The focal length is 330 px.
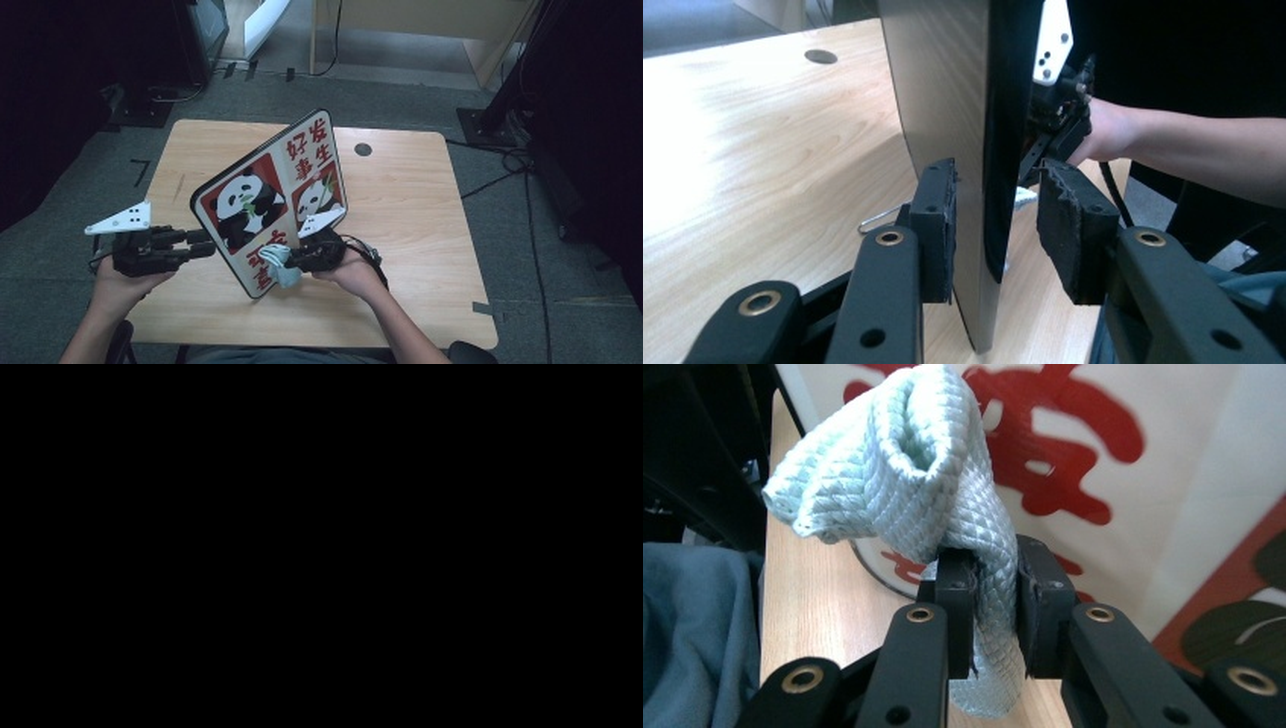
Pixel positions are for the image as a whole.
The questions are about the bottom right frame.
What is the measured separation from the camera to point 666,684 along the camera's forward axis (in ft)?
0.596

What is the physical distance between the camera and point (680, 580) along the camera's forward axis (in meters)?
0.239

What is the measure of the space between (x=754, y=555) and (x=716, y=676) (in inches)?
4.03

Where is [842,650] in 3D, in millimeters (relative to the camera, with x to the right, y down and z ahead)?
(-67, 58, 183)

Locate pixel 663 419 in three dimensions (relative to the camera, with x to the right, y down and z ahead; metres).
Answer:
(-0.250, -0.107, 0.274)

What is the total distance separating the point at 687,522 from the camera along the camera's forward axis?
111.8cm

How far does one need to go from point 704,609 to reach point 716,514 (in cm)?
18.8

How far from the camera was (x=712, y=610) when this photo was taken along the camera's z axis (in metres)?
0.214

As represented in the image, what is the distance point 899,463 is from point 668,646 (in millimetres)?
223

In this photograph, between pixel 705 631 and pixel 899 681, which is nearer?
pixel 899 681

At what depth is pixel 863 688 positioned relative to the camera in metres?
0.066

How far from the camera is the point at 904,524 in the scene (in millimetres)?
79

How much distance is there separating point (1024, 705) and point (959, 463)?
0.389 feet

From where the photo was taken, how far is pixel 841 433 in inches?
3.26

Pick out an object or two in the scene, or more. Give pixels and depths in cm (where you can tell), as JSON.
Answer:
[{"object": "cloth", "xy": [903, 455], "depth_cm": 7.4}, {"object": "board", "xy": [1115, 455]}]

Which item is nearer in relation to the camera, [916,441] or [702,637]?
[916,441]

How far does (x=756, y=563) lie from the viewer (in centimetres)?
25.5
